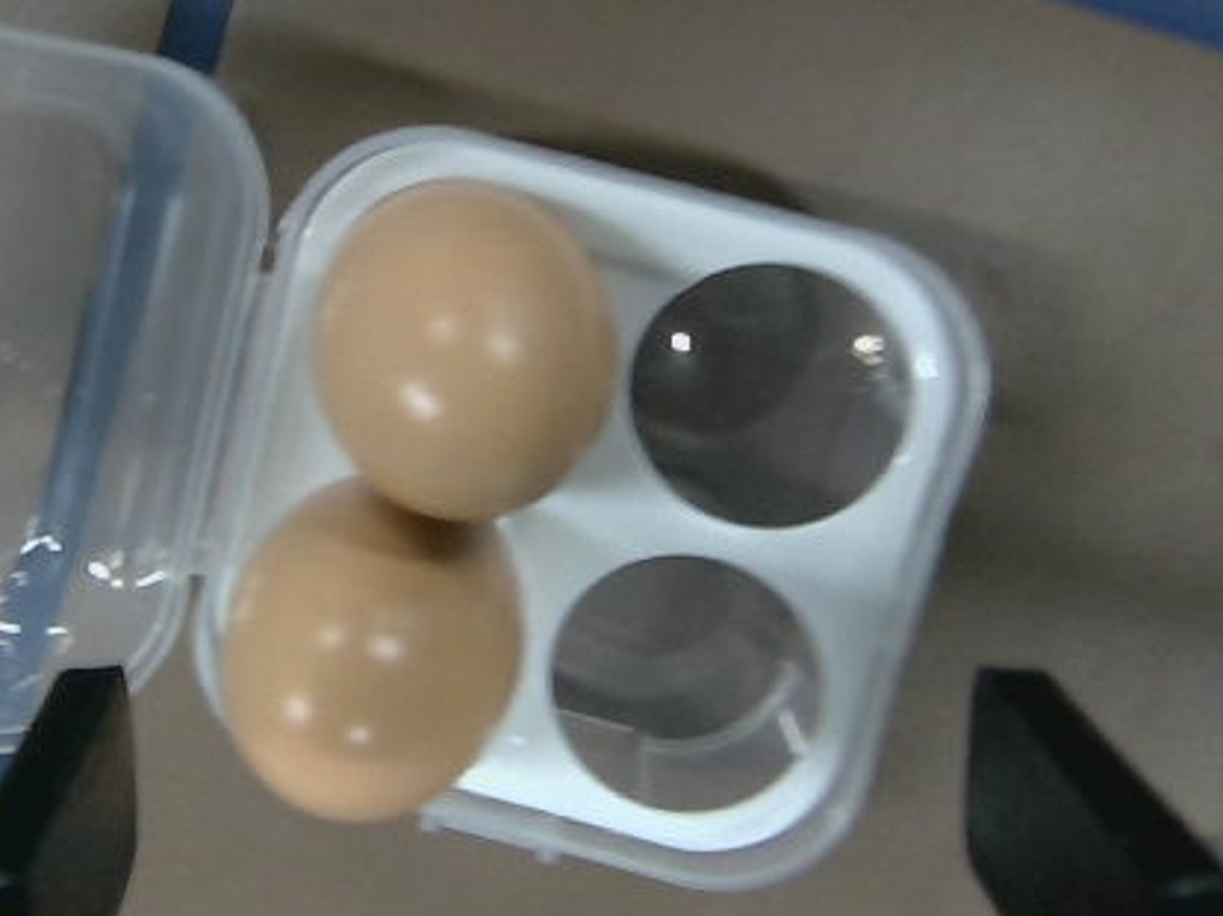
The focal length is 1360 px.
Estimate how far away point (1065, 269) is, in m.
0.22
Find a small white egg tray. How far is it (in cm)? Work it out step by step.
Location: (929, 443)
Edge pixels: (498, 842), (668, 183)
Size in pixels = √((668 − 498)² + (842 − 183)²) = 681 px
True size ≈ 10.6 cm
Distance = focal length × true size ÷ size in pixels = 1360 × 10.6 ÷ 681 = 21.2 cm
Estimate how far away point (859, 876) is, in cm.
24.2
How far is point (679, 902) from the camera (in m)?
0.24
